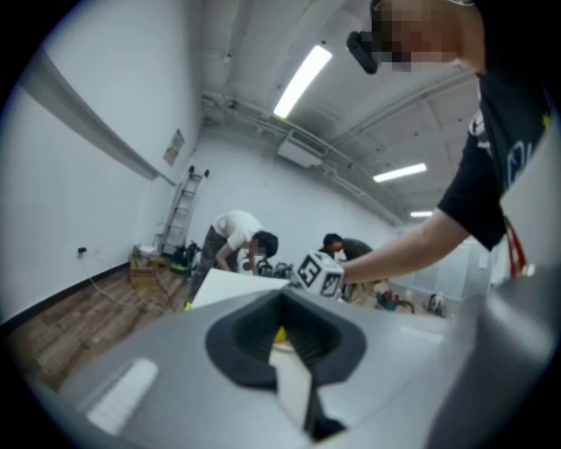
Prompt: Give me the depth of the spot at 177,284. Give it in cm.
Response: Approx. 154 cm.

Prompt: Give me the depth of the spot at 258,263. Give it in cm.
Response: Approx. 265 cm.

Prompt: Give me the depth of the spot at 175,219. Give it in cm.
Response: Approx. 222 cm.

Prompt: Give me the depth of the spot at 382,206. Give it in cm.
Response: Approx. 399 cm.

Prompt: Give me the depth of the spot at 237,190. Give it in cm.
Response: Approx. 277 cm.

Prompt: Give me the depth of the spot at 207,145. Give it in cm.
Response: Approx. 247 cm.

